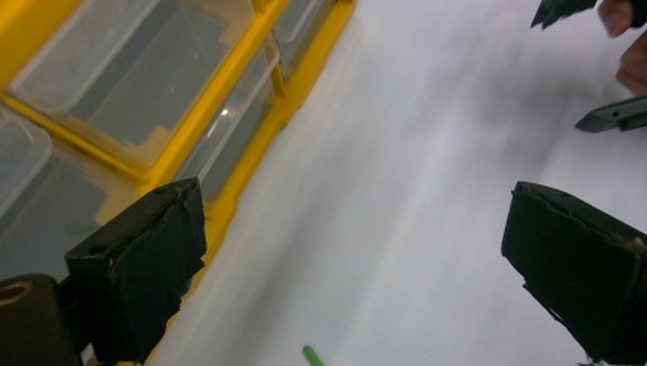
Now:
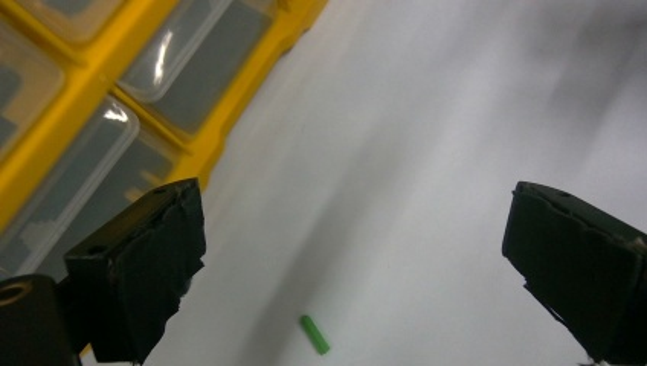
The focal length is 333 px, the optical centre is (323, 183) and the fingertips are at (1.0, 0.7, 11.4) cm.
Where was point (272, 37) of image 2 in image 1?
[272, 118]
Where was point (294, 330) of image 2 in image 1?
[298, 359]
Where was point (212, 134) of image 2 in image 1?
[228, 201]
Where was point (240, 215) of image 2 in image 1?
[252, 262]
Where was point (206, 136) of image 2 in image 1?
[223, 203]
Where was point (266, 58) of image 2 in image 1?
[268, 136]
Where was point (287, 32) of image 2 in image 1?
[284, 114]
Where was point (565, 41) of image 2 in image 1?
[511, 106]
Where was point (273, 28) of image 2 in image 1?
[273, 111]
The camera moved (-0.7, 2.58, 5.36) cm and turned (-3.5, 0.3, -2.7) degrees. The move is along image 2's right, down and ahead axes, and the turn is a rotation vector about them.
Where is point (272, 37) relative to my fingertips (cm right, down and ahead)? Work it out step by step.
In image 1: (272, 118)
Lens distortion: small
Corrected for the turn = (272, 118) rotated by (3.5, -0.3, 2.7) degrees = (273, 94)
Parallax in y = 94 − 37 = 57 px
Pixels from centre = 94 − 183 = -89 px
Depth = (focal length × move down − pixels from centre × move ahead) / parallax = (333 × 2.58 − (-89) × 5.36) / 57 = (859.14 − (-477.04)) / 57 = 1336.18 / 57 = 23.4 cm
Right of the camera = (x − centre x) × depth / focal length = (272 − 323) × 23.4 / 333 = -3.6 cm
Down from the camera = (y − centre y) × depth / focal length = (37 − 183) × 23.4 / 333 = -10.3 cm
From the fingertips = (right, down, depth) − fingertips = (-3.6, -10.3, 23.4) − (1.0, 0.7, 11.4) = (-4.6, -11.0, 12.0) cm
Between the fingers? no
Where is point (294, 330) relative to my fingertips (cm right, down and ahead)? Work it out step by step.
In image 1: (298, 359)
Lens distortion: small
Corrected for the turn = (298, 359) rotated by (3.5, -0.3, 2.7) degrees = (289, 332)
Parallax in x = 289 − 294 = -5 px, too small to triangulate
Estimated depth ≈ 20.7 cm
Right of the camera = (x − centre x) × depth / focal length = (294 − 323) × 20.7 / 333 = -1.8 cm
Down from the camera = (y − centre y) × depth / focal length = (330 − 183) × 20.7 / 333 = 9.1 cm
From the fingertips = (right, down, depth) − fingertips = (-1.8, 9.1, 20.7) − (1.0, 0.7, 11.4) = (-2.8, 8.4, 9.3) cm
Between the fingers? no
